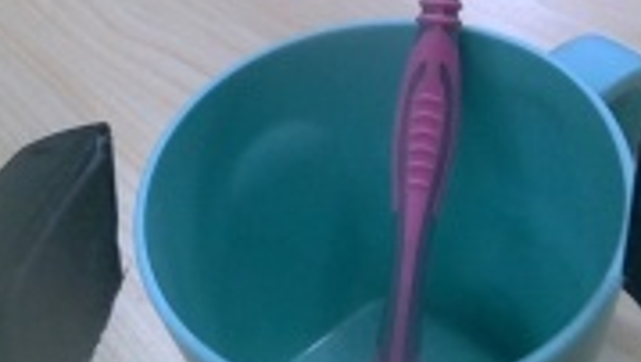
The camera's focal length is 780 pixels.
(1) How far off is point (259, 55) from whoever took this picture?
Solution: roughly 16.0 cm
(2) Q: distance between point (259, 55) and point (538, 141)?
Solution: roughly 6.0 cm
(3) At what distance from the camera does point (349, 252) appear?
Solution: roughly 20.6 cm
(4) Find the real distance, not the image one, between point (406, 62) and point (155, 249).
Solution: roughly 6.7 cm
